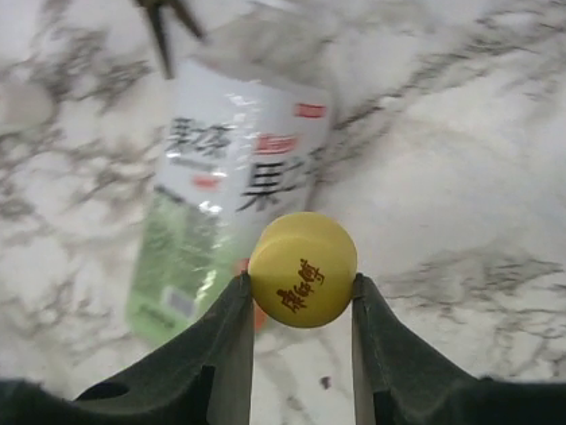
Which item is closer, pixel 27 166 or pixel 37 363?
pixel 27 166

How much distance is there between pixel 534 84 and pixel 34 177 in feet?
1.44

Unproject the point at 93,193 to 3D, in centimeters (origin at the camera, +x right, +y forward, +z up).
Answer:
(-15.9, 46.3, 1.6)

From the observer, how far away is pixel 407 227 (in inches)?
11.94

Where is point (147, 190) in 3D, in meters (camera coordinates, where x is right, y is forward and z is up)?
(-0.105, 0.424, 0.017)

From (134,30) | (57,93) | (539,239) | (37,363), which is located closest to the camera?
(539,239)

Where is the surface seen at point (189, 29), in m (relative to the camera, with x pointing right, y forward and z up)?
(-0.063, 0.368, 0.125)

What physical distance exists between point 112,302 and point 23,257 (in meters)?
0.13

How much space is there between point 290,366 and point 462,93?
8.47 inches

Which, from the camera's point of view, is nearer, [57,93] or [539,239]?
[539,239]

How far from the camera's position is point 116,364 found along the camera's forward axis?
1.584 ft

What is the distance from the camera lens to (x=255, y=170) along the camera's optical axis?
274 millimetres

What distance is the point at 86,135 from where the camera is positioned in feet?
1.50

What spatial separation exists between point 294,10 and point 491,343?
0.749ft

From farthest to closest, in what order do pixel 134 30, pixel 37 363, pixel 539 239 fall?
pixel 37 363 → pixel 134 30 → pixel 539 239

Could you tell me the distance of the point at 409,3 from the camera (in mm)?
283

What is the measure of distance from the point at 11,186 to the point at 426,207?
419 millimetres

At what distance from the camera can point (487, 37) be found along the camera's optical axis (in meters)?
0.26

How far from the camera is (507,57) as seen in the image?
0.847ft

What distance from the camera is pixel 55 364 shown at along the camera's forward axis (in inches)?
21.23

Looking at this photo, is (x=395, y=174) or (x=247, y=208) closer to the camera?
(x=247, y=208)

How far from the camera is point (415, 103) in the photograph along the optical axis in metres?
0.29

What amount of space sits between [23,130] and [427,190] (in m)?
0.39
